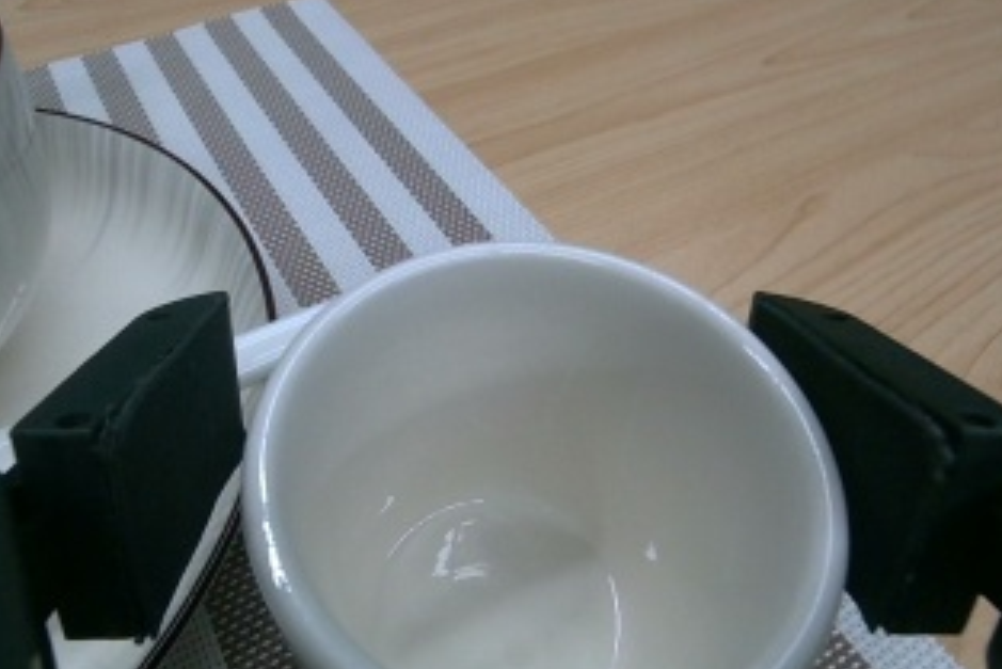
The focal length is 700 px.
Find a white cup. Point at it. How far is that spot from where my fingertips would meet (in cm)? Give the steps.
Where the fingertips would meet: at (476, 331), depth ~ 10.8 cm
White cup: at (545, 497), depth ~ 11.7 cm
Forward = object depth - fingertip depth = 11.7 - 10.8 = 0.9 cm
Right of the fingertips ~ 1.2 cm
Down from the fingertips ~ 2.7 cm
Total distance = sqrt(forward**2 + right**2 + down**2) = sqrt(0.9**2 + 1.2**2 + 2.7**2) = 3.1 cm
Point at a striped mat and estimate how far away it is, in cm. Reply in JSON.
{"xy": [350, 171], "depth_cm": 21.2}
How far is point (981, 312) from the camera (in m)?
0.181
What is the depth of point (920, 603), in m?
0.074
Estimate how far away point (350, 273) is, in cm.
18.6
